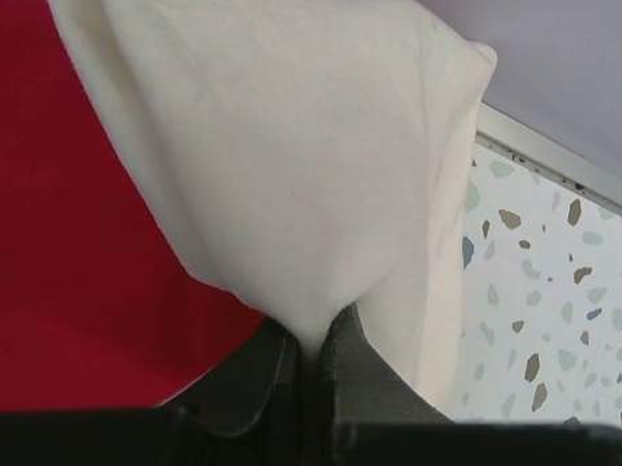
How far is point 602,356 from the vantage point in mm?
393

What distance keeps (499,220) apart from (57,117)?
0.902 feet

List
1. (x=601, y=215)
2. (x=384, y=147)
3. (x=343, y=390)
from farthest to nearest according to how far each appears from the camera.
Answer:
(x=601, y=215)
(x=384, y=147)
(x=343, y=390)

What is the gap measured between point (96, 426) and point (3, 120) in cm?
25.3

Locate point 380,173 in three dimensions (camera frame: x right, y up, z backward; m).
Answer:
(0.020, 0.017, -0.147)

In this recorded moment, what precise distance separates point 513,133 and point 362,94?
0.812 feet

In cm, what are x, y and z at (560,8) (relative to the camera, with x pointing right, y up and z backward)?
(11.7, 10.5, -23.3)

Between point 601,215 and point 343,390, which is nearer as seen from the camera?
point 343,390

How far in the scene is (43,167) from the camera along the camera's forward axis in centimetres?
24.8

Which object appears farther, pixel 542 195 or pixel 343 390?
pixel 542 195

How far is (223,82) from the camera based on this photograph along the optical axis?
12.1cm

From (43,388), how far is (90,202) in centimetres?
8.8

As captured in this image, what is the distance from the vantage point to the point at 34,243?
0.249m

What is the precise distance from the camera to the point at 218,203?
12.1 centimetres

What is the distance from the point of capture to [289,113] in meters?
0.131

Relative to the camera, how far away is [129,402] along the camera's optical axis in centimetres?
25.8

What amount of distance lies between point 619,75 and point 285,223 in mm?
236

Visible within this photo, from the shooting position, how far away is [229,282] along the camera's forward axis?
0.127 m

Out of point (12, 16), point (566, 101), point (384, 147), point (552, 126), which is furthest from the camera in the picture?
point (552, 126)

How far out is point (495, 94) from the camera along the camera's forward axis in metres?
0.330

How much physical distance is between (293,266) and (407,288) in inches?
1.91

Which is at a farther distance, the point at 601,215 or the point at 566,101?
the point at 601,215

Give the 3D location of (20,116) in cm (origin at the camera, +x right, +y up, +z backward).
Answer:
(-13.3, 5.4, -24.5)
